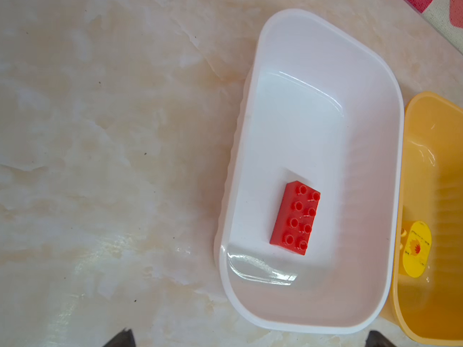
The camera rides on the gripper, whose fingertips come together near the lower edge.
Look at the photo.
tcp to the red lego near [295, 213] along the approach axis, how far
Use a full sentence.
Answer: Moving straight along its axis, the tool tip reaches the level of the red lego near [295, 213] after 0.149 m.
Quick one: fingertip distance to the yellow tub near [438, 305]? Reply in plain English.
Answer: Straight-line range from the fingertips to the yellow tub: 0.333 m.
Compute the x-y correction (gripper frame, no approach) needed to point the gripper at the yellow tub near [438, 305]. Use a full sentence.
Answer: In the tool frame, pointing the fingers straight at the yellow tub near [438, 305] calls for a shift of 0.247 m to the right and 0.159 m down.
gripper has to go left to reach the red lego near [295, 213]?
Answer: no
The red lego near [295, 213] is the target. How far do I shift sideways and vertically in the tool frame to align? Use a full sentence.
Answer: The alignment correction needed for the red lego near [295, 213] in the gripper frame is 0.049 m to the right and 0.026 m down.
